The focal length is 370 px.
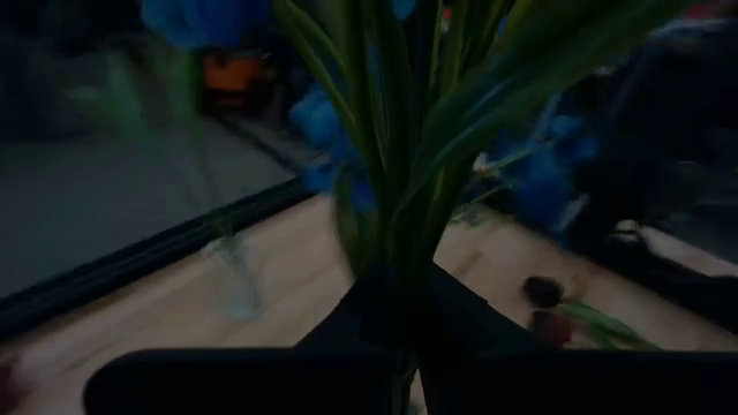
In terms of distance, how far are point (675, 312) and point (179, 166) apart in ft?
7.565

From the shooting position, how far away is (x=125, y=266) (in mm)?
418

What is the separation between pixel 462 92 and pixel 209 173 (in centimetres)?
231.5

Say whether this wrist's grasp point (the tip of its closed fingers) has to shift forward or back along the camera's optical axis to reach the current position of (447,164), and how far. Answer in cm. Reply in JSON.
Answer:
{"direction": "back", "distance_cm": 3.3}

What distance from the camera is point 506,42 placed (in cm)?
6.9

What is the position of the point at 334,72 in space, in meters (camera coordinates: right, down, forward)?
(-0.008, -0.029, 0.078)

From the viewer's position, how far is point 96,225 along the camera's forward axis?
1.700 meters

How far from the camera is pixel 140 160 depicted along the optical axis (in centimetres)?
217.5

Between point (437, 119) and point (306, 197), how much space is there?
0.538m

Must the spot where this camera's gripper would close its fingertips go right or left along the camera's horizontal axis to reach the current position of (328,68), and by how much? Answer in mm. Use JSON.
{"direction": "left", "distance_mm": 19}

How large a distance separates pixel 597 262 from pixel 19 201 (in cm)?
236.2

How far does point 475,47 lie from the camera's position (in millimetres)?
73

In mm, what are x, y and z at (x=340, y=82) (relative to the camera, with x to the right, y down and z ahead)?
(-6, -27, 78)

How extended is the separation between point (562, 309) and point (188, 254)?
0.478 m

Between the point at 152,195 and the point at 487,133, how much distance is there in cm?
219.0

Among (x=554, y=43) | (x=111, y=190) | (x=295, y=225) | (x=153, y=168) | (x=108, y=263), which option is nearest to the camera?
(x=554, y=43)

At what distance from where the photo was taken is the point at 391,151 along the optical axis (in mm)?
79

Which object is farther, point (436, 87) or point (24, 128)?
point (24, 128)

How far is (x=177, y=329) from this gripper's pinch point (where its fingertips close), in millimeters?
361

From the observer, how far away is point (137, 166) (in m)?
2.129

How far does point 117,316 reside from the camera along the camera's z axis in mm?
385

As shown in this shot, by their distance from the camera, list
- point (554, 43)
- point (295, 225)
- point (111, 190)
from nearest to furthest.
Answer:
point (554, 43), point (295, 225), point (111, 190)

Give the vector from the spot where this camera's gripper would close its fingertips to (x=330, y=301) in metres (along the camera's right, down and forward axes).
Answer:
(-0.059, 0.087, 0.331)

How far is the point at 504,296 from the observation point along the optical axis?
484 mm

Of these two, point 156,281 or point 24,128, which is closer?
point 156,281

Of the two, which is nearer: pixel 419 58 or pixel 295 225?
pixel 419 58

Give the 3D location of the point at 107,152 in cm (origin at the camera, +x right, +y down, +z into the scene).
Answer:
(-157.0, -34.7, 220.0)
